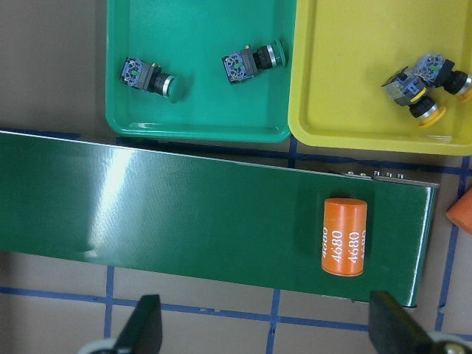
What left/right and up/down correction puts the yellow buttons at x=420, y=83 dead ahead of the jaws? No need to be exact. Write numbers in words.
right by two hundred fifteen millimetres and up by one hundred forty-four millimetres
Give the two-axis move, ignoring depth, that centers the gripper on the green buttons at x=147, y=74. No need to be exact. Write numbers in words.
left by one hundred twenty-eight millimetres and up by one hundred fifty-seven millimetres
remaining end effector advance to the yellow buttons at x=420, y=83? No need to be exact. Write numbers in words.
two hundred eighty-five millimetres
